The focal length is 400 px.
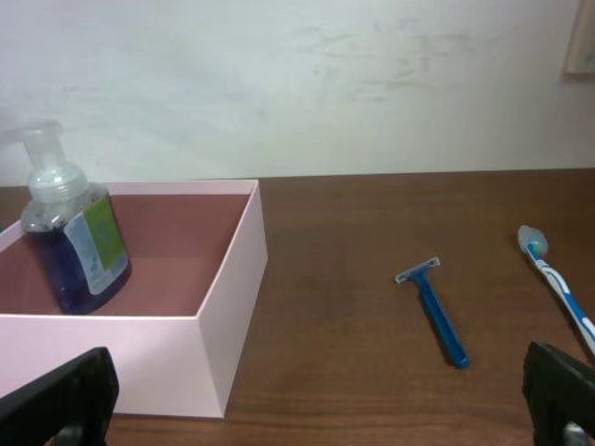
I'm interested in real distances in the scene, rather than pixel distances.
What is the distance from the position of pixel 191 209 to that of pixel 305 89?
0.880ft

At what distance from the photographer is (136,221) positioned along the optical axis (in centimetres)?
40.3

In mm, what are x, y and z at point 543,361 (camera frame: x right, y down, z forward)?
(51, 29, 81)

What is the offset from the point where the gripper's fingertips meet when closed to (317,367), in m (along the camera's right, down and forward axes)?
(0.013, 0.075, 0.209)

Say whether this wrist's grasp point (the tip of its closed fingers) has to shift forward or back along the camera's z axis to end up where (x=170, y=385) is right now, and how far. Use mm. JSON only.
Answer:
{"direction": "forward", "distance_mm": 152}

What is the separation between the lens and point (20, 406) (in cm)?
7.1

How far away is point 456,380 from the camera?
285 millimetres

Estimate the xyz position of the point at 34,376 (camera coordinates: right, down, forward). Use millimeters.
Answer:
(-167, 97, 258)

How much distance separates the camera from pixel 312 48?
21.18 inches

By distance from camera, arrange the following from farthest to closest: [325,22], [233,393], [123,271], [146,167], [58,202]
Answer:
[146,167]
[325,22]
[123,271]
[58,202]
[233,393]

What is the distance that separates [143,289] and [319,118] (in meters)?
0.341

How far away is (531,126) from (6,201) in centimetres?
79.4

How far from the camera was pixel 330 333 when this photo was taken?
333mm

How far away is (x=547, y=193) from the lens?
1.754ft

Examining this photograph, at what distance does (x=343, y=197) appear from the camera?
0.556 m

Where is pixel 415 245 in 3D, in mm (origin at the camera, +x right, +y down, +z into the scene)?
(132, 25, 443)

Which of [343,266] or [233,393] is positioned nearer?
[233,393]

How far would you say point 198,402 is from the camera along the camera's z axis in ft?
0.836

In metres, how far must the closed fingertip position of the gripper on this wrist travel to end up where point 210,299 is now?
0.165

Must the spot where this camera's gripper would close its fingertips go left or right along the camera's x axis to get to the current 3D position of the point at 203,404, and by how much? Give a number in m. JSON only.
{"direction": "left", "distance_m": 0.061}

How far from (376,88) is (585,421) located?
546 millimetres

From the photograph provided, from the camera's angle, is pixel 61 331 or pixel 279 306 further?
pixel 279 306

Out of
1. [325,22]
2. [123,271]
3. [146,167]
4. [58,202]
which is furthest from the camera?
[146,167]

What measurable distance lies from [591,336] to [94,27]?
2.136 ft

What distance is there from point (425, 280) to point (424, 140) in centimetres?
29.6

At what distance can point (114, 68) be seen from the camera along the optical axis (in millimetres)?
566

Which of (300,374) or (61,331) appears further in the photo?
(300,374)
